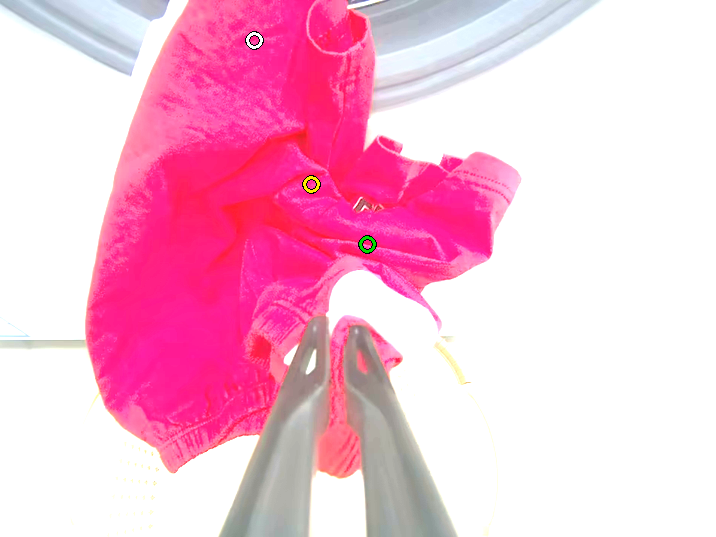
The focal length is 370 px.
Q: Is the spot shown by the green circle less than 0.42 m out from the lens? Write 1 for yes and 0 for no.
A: 1
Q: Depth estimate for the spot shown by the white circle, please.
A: ~0.125 m
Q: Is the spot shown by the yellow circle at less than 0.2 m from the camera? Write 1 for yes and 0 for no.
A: 1
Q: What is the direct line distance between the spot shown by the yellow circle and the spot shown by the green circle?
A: ~0.038 m
